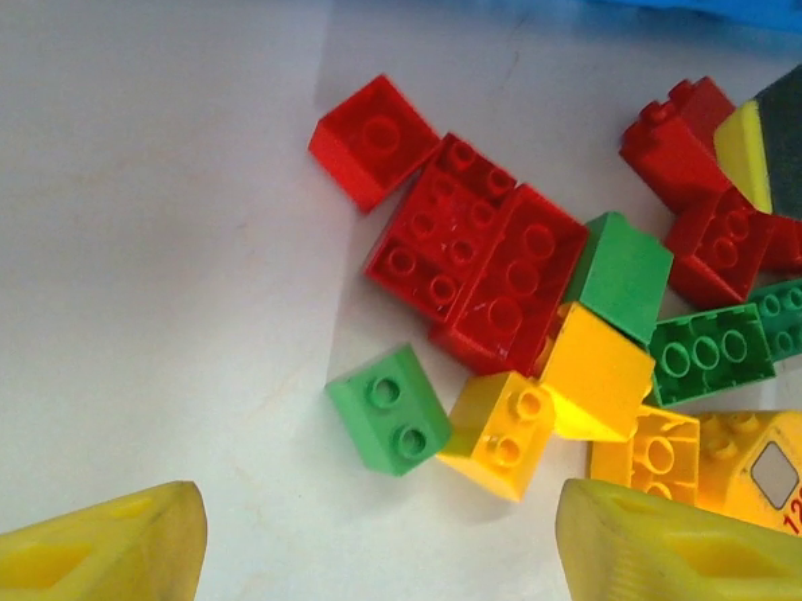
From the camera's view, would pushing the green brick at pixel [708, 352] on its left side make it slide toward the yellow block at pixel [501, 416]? no
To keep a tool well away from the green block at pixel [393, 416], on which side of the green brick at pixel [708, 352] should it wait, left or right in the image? right
